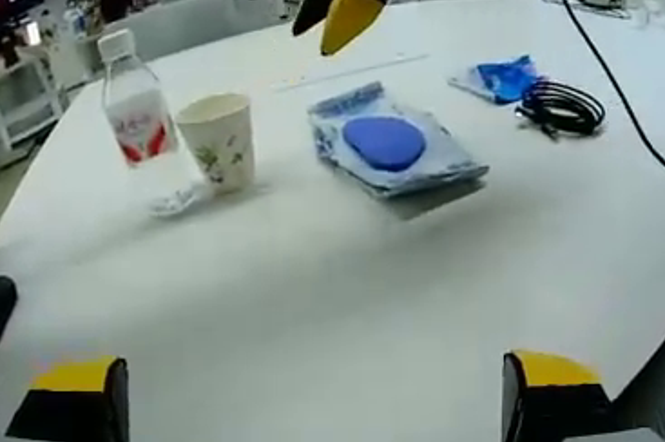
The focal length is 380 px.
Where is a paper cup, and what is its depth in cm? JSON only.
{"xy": [214, 124], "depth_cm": 32.2}
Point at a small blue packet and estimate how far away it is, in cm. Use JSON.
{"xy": [443, 163], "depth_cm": 34.6}
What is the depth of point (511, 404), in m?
0.08
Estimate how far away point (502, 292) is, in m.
0.23
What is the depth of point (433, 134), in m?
0.38
